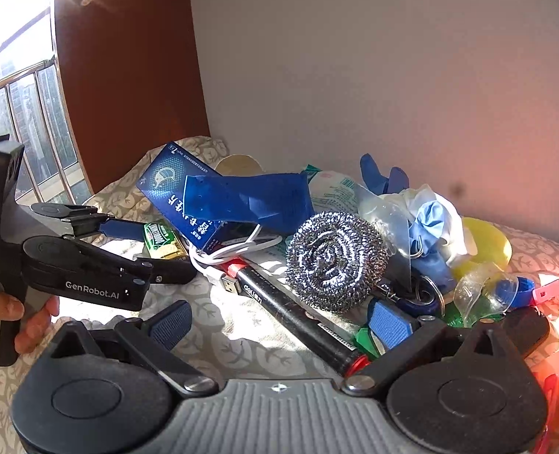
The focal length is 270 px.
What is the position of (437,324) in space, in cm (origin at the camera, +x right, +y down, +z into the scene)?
(5.4, 3.3, 7.8)

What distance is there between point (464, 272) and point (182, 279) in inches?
7.06

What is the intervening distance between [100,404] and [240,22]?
33.9 cm

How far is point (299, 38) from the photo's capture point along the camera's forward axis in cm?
22.6

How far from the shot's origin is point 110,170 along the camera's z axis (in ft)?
0.806

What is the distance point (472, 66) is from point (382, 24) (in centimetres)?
8.5

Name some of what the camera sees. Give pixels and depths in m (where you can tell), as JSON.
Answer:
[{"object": "yellow lid", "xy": [486, 245], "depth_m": 0.143}, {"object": "pink clip", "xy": [548, 289]}, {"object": "scourer", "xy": [335, 260]}, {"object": "green opener", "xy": [365, 337], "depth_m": 0.116}, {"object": "marker", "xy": [295, 312]}]

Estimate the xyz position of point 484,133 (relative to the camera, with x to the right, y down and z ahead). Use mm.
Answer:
(178, -84, 179)

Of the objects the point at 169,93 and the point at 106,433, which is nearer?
the point at 106,433

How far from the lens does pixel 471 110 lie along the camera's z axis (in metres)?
0.177

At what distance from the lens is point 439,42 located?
161mm

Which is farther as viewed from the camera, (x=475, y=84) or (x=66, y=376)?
(x=475, y=84)

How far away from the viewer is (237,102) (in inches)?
12.03

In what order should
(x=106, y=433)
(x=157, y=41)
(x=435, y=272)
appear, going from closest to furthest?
1. (x=106, y=433)
2. (x=435, y=272)
3. (x=157, y=41)

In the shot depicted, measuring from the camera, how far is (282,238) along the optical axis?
0.176 m

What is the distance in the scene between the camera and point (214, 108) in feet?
1.072

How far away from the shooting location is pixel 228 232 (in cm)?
16.8

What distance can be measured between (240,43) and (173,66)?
9.2cm
